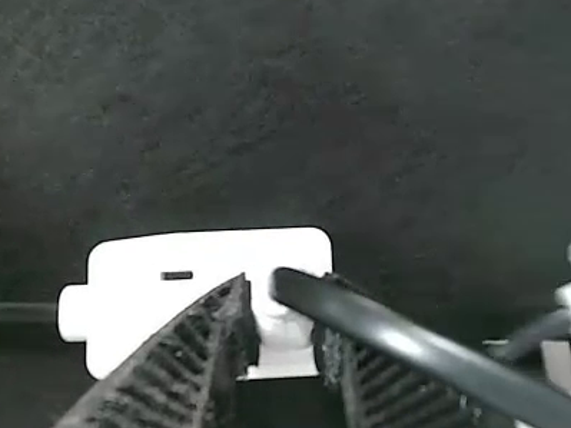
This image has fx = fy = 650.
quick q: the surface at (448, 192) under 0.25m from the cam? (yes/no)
Yes.
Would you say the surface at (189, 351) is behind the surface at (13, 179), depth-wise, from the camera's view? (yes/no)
No.
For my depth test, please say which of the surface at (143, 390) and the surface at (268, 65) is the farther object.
The surface at (268, 65).
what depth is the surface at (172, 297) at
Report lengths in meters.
Approximately 0.14m.
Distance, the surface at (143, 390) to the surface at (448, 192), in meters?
Approximately 0.09m.
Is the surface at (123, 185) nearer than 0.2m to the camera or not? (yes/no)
Yes.
